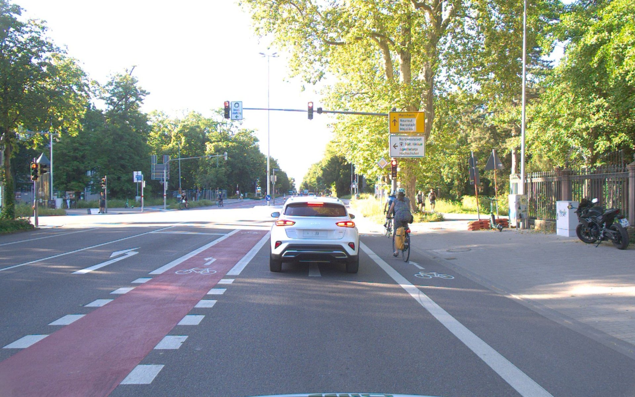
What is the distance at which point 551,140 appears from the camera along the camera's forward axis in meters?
20.1

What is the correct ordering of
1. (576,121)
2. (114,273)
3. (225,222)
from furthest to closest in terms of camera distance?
(225,222) → (576,121) → (114,273)

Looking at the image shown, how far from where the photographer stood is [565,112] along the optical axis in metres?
19.6

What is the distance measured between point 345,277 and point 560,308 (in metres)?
3.94

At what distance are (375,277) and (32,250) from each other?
1024 centimetres

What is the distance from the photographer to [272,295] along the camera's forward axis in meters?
8.33

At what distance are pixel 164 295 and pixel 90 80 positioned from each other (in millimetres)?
22061

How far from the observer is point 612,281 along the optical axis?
9166mm

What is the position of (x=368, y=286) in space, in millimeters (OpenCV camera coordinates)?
(794, 1500, 9168)

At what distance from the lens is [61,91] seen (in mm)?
22667

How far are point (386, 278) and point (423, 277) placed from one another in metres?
0.75

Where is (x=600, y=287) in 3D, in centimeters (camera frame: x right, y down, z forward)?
(462, 146, 888)

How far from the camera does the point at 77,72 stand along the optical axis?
82.7 ft

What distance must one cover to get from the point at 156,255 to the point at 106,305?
20.2ft

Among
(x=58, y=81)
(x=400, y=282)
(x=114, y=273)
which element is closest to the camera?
(x=400, y=282)

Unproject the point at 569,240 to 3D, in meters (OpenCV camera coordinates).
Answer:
(6.99, 1.21, 15.14)

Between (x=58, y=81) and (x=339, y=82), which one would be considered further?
(x=339, y=82)

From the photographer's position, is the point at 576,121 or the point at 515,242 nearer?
the point at 515,242

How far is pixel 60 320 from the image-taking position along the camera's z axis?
6473 mm

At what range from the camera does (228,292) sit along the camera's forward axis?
8344mm

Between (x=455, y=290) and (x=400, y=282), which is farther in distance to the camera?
(x=400, y=282)

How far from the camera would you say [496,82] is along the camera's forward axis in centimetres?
3150

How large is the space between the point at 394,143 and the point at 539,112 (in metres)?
7.39
